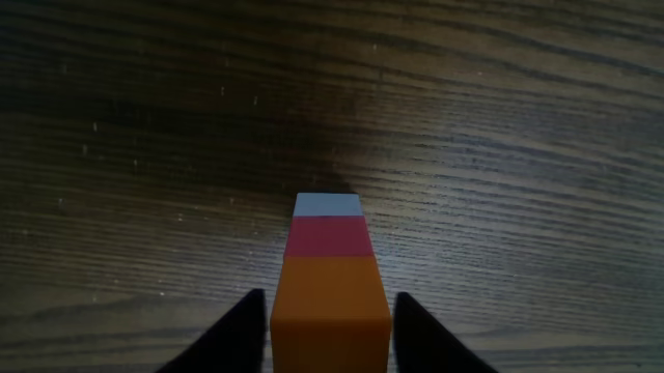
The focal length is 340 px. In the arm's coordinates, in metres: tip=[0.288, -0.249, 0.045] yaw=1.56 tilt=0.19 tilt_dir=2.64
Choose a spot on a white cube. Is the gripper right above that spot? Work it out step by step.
White cube: at (329, 203)
Going straight down, the gripper lands at: (322, 230)
Gap right in the image ≈ 0.003 m
Gap up in the image ≈ 0.018 m
Image right, in the arm's axes = (cos(yaw), sin(yaw)) = (cos(1.56), sin(1.56)) = (0.011, 1.000)
Image up, in the arm's axes = (-sin(yaw), cos(yaw)) = (-1.000, 0.011)
Move = gap right × image right + gap up × image up = 0.003 × (0.011, 1.000) + 0.018 × (-1.000, 0.011) = (-0.018, 0.003) m
Target = tip + move = (0.288, -0.249) + (-0.018, 0.003) = (0.270, -0.246) m
Length of the move = √((-0.018)² + 0.003²) = 0.018 m
Lined up (within 0.02 m)? 0.018 < 0.02, so yes
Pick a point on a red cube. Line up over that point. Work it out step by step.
Red cube: at (329, 237)
Going straight down, the gripper lands at: (322, 230)
Gap right in the image ≈ 0.002 m
Gap up in the image ≈ 0.018 m, after correcting for the viewing angle (in raw pixels, the point is below the landing spot)
Image right, in the arm's axes = (cos(yaw), sin(yaw)) = (cos(1.56), sin(1.56)) = (0.011, 1.000)
Image up, in the arm's axes = (-sin(yaw), cos(yaw)) = (-1.000, 0.011)
Move = gap right × image right + gap up × image up = 0.002 × (0.011, 1.000) + 0.018 × (-1.000, 0.011) = (-0.018, 0.002) m
Target = tip + move = (0.288, -0.249) + (-0.018, 0.002) = (0.270, -0.247) m
Length of the move = √((-0.018)² + 0.002²) = 0.018 m
Lined up to begin with (within 0.02 m)? 0.018 < 0.02, so yes
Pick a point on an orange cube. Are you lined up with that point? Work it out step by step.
Orange cube: at (330, 302)
Going straight down, the gripper lands at: (322, 230)
Gap right in the image ≈ 0.001 m
Gap up in the image ≈ 0.016 m, after correcting for the viewing angle (in raw pixels, the point is below the landing spot)
Image right, in the arm's axes = (cos(yaw), sin(yaw)) = (cos(1.56), sin(1.56)) = (0.011, 1.000)
Image up, in the arm's axes = (-sin(yaw), cos(yaw)) = (-1.000, 0.011)
Move = gap right × image right + gap up × image up = 0.001 × (0.011, 1.000) + 0.016 × (-1.000, 0.011) = (-0.016, 0.001) m
Target = tip + move = (0.288, -0.249) + (-0.016, 0.001) = (0.272, -0.248) m
Length of the move = √((-0.016)² + 0.001²) = 0.016 m
Lined up (within 0.02 m)? 0.016 < 0.02, so yes
